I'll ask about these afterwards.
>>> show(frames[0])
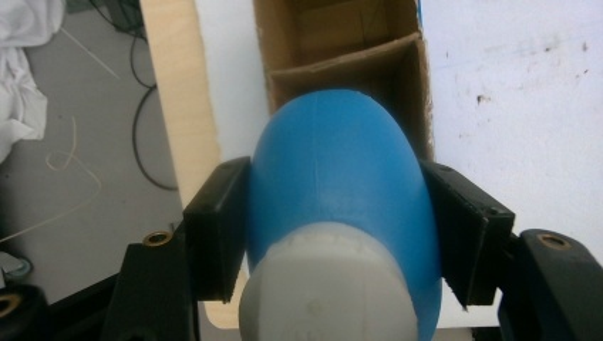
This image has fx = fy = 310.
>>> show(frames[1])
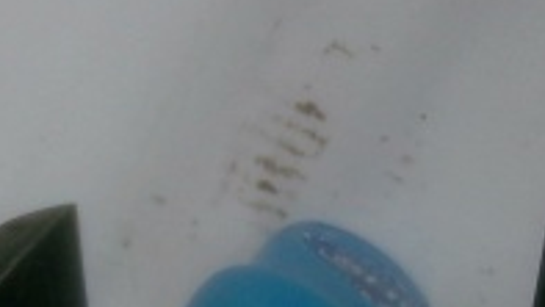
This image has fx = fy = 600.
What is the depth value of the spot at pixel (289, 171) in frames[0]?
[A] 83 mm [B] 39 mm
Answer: [A]
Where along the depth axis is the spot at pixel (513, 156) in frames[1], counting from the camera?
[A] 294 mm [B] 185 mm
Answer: [A]
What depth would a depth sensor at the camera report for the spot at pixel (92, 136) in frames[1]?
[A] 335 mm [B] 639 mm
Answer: [A]
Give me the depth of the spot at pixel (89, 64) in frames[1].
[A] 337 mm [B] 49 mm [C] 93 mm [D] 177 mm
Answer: [A]
